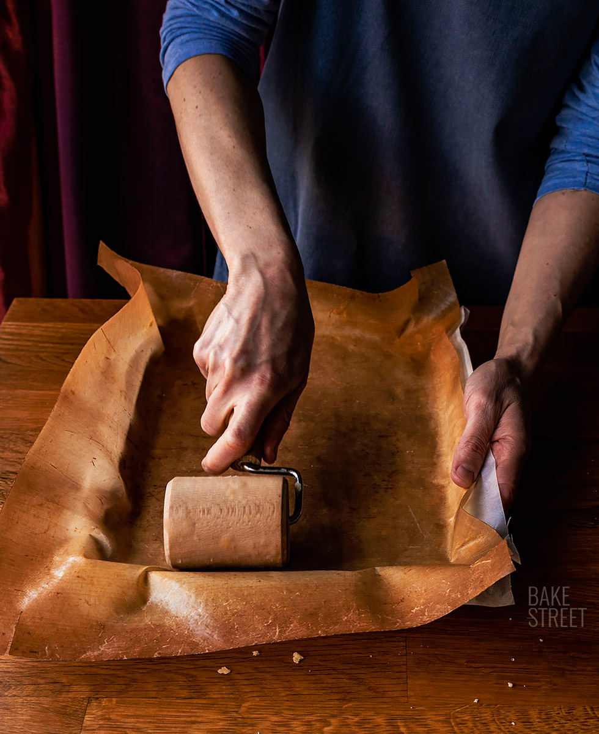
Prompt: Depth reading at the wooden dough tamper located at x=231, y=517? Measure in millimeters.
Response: Judging by eye, the wooden dough tamper located at x=231, y=517 is 765 mm from the camera.

